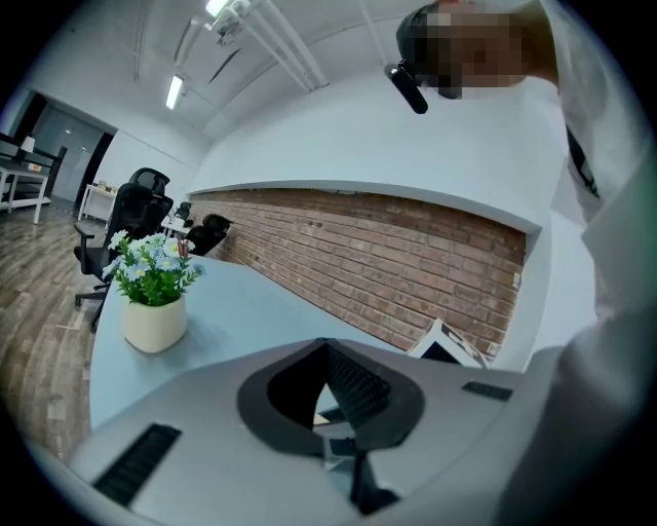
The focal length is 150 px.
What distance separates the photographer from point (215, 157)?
2.23m

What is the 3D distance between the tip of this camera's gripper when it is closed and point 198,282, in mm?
631

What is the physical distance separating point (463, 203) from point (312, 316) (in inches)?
31.58

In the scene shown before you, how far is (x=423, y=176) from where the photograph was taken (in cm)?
55.1

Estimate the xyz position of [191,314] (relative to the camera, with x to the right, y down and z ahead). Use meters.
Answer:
(-0.336, 0.130, 0.298)

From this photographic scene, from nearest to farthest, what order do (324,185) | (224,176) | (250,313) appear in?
(250,313) < (324,185) < (224,176)

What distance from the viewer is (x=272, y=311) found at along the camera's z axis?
0.55m

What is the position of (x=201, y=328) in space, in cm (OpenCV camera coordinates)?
(-28.4, 14.9, 27.7)

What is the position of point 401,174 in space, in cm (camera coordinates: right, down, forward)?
(33.3, -39.6, 59.8)

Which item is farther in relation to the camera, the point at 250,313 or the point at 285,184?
the point at 285,184

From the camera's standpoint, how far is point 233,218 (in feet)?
4.91

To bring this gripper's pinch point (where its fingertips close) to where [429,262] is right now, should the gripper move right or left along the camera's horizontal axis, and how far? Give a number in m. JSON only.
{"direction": "right", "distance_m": 0.442}

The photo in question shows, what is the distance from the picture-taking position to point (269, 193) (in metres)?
1.26

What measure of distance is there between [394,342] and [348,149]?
1027mm

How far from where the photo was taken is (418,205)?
673 millimetres

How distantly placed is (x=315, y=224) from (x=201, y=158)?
14.818 feet

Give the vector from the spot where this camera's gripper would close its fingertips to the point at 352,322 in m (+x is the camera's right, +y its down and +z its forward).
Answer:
(0.114, 0.236, 0.606)

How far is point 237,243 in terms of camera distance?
133.6cm

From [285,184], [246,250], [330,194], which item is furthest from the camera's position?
[246,250]

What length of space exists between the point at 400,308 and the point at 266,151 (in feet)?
5.33

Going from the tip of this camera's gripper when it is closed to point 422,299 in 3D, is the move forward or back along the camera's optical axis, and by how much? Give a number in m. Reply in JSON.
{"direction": "forward", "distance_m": 0.485}

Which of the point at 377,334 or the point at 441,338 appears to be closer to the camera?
the point at 441,338

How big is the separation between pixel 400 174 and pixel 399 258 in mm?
385

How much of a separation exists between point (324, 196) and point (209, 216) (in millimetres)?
949

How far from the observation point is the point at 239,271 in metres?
0.91

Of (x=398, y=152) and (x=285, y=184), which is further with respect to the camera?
(x=285, y=184)

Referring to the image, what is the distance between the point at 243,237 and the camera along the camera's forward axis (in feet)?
4.27
